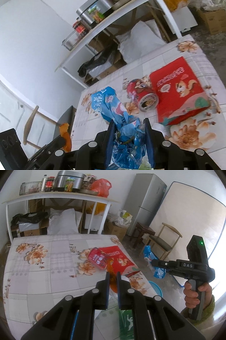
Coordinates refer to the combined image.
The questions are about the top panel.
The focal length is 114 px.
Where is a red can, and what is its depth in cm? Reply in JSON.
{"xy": [144, 94], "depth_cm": 27.6}
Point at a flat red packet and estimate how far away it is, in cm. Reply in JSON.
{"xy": [177, 91], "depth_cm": 28.4}
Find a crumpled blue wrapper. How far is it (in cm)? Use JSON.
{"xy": [126, 144], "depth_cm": 10.2}
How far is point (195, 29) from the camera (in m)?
1.099
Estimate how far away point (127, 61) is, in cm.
119.4
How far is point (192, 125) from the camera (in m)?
0.212
